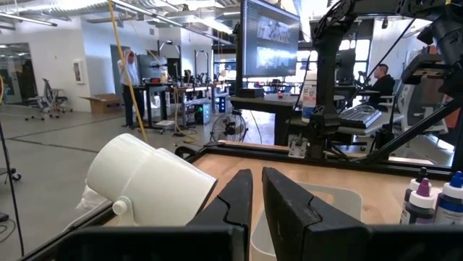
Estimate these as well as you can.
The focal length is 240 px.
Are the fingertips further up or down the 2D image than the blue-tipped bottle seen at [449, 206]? Up.
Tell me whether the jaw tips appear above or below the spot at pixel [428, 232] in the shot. Above.
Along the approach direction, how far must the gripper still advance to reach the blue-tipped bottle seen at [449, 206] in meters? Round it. 0.21 meters.
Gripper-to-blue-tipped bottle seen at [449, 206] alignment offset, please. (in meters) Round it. 0.33 meters right / 0.18 meters down.
